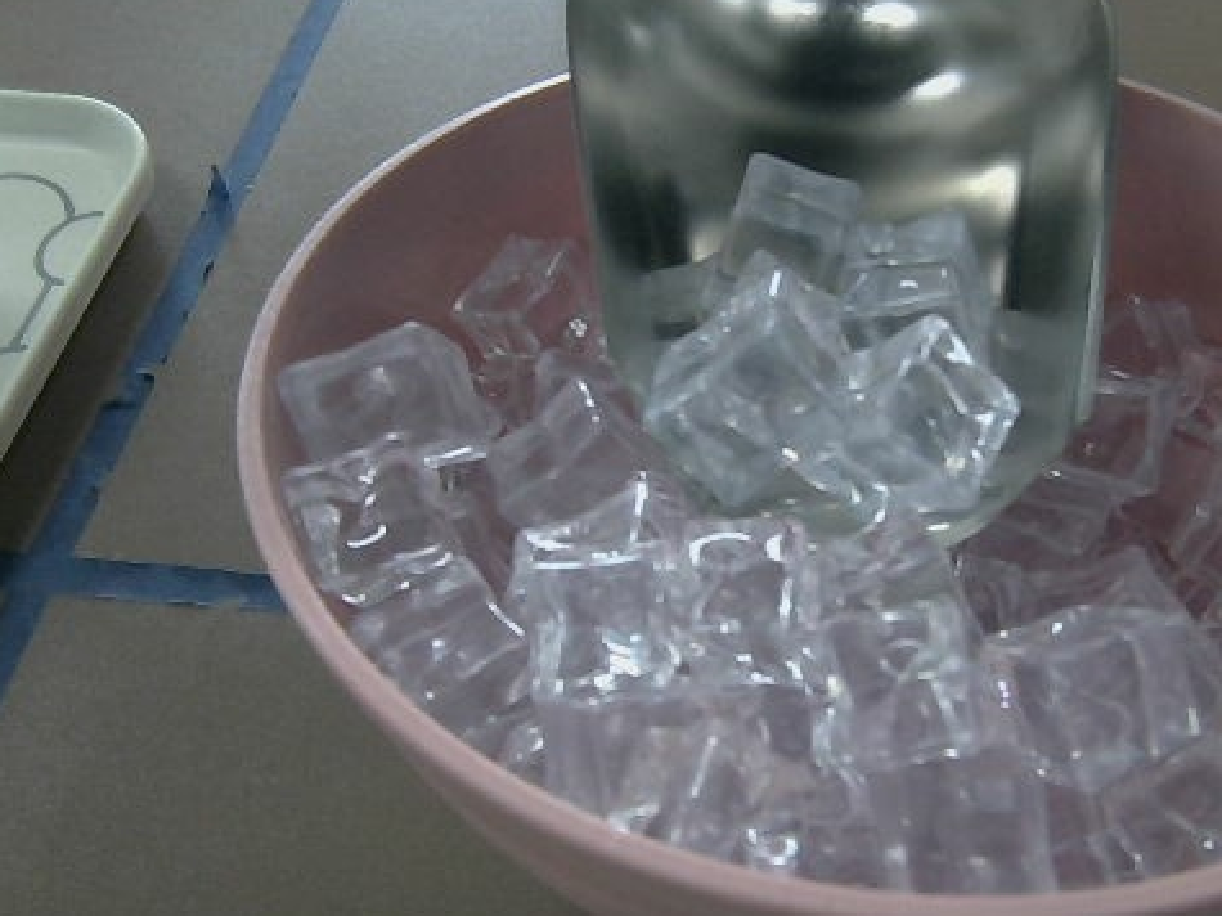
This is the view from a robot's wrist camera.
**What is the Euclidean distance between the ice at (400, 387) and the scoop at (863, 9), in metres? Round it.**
Just about 0.11 m.

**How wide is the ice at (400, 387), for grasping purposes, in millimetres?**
roughly 18 mm

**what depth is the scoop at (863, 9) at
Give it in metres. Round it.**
About 0.23 m from the camera.

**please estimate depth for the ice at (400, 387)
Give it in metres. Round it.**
It's roughly 0.21 m from the lens.

